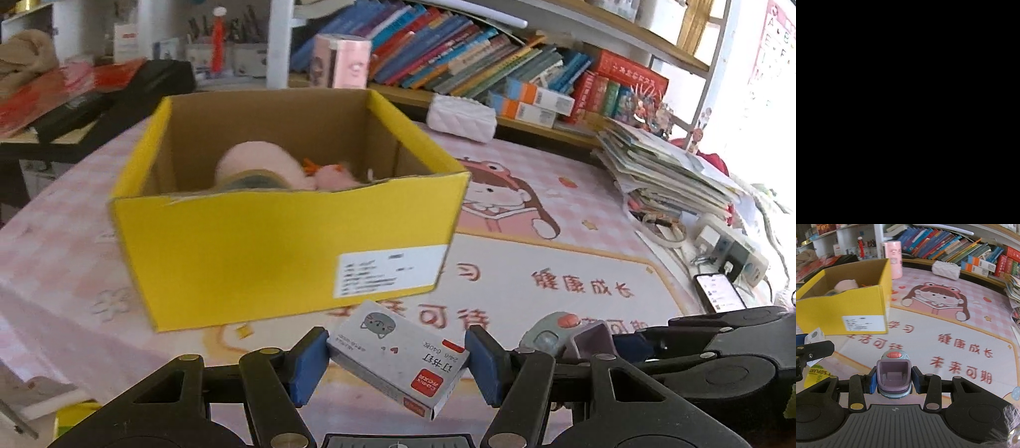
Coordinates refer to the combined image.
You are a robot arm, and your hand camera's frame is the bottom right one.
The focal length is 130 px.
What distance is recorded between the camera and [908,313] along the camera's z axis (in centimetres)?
33.5

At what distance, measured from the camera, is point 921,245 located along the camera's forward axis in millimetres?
566

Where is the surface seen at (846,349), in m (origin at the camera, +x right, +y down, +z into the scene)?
(-0.130, 0.029, 0.249)

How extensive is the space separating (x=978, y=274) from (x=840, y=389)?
674 mm

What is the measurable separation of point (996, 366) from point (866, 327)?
0.29 meters

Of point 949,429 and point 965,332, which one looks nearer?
point 949,429

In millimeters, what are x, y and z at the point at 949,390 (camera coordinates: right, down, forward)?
(32, 40, 86)

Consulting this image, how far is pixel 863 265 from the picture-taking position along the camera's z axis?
0.34 m

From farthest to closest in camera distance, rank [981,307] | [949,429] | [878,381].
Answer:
[981,307]
[878,381]
[949,429]

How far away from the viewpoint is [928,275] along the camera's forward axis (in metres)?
0.54

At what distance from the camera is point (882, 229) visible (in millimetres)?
510

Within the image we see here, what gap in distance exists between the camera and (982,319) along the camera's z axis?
328 mm

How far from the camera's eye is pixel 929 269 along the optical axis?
1.960 ft

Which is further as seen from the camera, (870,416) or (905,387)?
(905,387)

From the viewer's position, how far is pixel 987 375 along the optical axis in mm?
213

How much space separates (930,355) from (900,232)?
2.288ft

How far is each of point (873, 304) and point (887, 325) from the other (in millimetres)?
63
